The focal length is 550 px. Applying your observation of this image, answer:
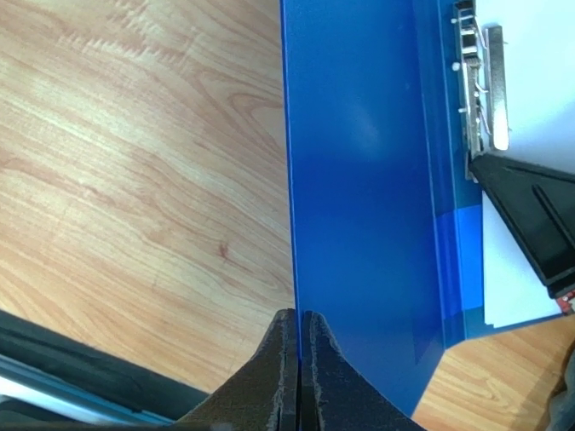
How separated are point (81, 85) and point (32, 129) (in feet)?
0.109

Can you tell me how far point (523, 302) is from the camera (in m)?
0.349

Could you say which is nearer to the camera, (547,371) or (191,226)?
(191,226)

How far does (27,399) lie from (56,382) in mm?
18

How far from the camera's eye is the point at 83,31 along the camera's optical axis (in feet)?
0.912

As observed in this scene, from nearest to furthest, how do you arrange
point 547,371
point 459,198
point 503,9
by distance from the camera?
1. point 503,9
2. point 459,198
3. point 547,371

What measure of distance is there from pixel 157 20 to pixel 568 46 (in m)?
0.230

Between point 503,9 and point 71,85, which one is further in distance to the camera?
point 503,9

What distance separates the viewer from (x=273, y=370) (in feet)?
0.320

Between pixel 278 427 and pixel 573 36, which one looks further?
pixel 573 36

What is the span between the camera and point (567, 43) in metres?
0.320

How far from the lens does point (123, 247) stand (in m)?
0.310

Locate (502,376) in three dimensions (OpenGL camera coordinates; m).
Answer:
(0.153, -0.115, -0.380)

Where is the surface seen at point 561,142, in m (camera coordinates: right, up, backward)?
(0.168, 0.044, -0.336)

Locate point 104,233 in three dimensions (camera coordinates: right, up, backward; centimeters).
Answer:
(-10.0, -1.0, -30.6)

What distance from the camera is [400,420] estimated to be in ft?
0.258

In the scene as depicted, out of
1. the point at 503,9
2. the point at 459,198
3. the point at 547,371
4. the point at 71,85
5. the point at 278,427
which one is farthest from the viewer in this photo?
the point at 547,371

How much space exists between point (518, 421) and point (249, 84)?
307 mm

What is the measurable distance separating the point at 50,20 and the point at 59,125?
0.164 ft

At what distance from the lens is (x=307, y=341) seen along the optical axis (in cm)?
11.5

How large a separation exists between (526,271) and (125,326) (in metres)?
0.250

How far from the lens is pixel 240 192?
0.313m

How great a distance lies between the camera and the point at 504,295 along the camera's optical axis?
34.8 centimetres
